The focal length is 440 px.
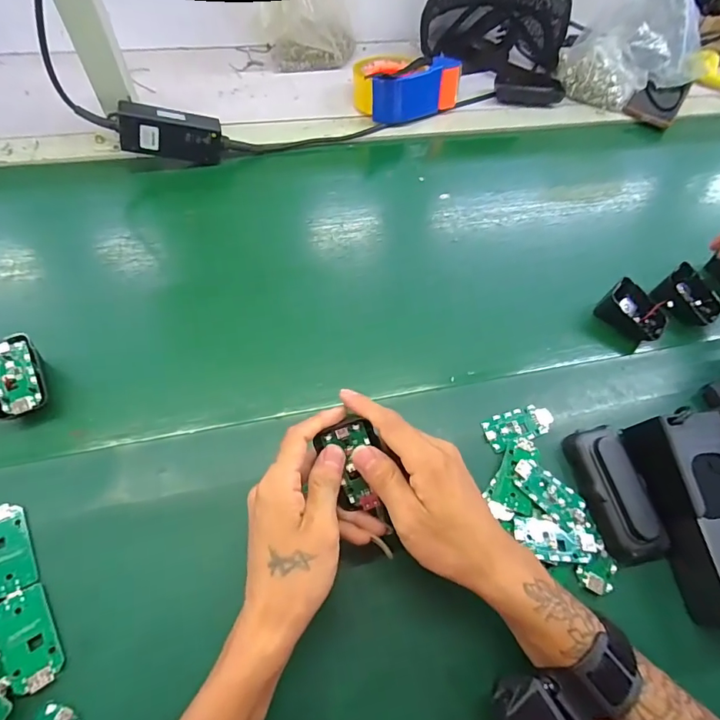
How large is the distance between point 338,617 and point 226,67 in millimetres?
794

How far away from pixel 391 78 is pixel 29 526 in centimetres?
65.6

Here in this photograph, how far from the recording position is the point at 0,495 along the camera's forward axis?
0.356 meters

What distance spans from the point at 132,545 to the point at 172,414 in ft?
0.502

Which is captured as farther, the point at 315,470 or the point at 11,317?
the point at 11,317

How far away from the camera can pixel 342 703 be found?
1.004 feet

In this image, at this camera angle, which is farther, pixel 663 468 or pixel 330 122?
pixel 330 122

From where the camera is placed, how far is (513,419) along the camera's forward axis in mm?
413

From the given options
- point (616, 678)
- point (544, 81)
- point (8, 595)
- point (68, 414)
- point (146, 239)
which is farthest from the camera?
point (544, 81)

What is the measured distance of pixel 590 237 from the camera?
566 mm

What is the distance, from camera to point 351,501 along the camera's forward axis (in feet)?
1.071

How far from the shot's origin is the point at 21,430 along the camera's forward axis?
403mm

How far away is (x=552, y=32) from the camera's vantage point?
2.352 feet

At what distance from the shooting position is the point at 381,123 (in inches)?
24.92

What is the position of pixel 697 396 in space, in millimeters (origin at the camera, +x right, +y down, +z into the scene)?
(339, 36, 435)

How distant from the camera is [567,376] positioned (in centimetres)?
44.0

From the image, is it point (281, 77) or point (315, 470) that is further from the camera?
point (281, 77)

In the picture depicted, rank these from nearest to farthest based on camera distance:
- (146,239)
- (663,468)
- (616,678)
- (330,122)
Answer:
(616,678), (663,468), (146,239), (330,122)

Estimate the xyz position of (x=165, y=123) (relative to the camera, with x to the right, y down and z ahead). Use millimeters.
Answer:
(-235, -286, 517)

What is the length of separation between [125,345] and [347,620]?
34.8cm

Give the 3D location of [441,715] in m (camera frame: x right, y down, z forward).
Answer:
(0.055, 0.237, 0.306)

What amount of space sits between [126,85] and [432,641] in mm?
655

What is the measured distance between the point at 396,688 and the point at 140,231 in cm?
54.1
